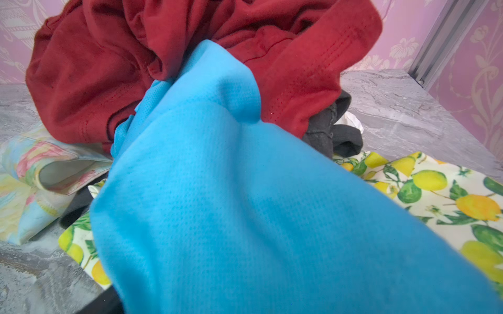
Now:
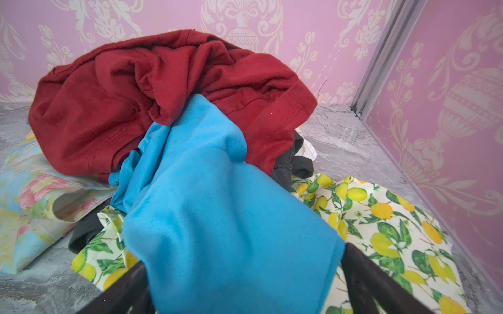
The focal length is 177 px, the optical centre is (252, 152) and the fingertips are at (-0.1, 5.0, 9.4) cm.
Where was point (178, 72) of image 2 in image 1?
[175, 2]
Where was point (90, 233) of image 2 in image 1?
[84, 209]
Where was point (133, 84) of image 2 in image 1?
[124, 28]
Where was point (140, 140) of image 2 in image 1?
[138, 102]
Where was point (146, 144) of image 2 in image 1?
[140, 105]
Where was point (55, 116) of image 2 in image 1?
[47, 74]
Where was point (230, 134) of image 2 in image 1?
[227, 74]
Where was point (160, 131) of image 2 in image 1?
[156, 88]
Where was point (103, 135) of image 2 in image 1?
[99, 97]
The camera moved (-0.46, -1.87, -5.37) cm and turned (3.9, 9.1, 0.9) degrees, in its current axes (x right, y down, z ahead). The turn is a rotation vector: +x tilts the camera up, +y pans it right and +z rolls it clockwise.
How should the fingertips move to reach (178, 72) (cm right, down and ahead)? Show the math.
Same point in image 1: (175, 2)
Lens distortion: small
Corrected for the turn = (175, 2) rotated by (-3.9, -9.1, -0.9) degrees = (142, 11)
Disparity in y = 11 - 72 = -61 px
Pixels from centre = 11 - 152 = -141 px
Depth = (focal length · move down - pixels from centre · move ahead) / disparity = (177 · (-1.87) - (-141) · (-5.37)) / (-61) = (-330.99 - 757.17) / (-61) = -1088.16 / (-61) = 17.8 cm
Right of the camera ≈ -7.5 cm
Down from the camera ≈ -7.7 cm
From the fingertips = (right, down, depth) - fingertips = (-7.5, -7.7, 17.8) - (-0.1, 5.0, 9.4) = (-7.4, -12.7, 8.4) cm
Would closing now pinch that exact spot? no
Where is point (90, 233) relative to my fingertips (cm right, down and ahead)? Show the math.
Same point in image 1: (84, 209)
Lens distortion: small
Corrected for the turn = (84, 209) rotated by (-3.9, -9.1, -0.9) degrees = (15, 239)
Disparity in x = 15 - 90 = -75 px
Pixels from centre = 15 - 252 = -237 px
Depth = (focal length · move right - pixels from centre · move ahead) / disparity = (177 · (-0.46) - (-237) · (-5.37)) / (-75) = (-81.42 - 1272.69) / (-75) = -1354.11 / (-75) = 18.1 cm
Right of the camera ≈ -16.7 cm
Down from the camera ≈ 7.7 cm
From the fingertips = (right, down, depth) - fingertips = (-16.7, 7.7, 18.1) - (-0.1, 5.0, 9.4) = (-16.6, 2.7, 8.7) cm
Would closing now pinch that exact spot? no
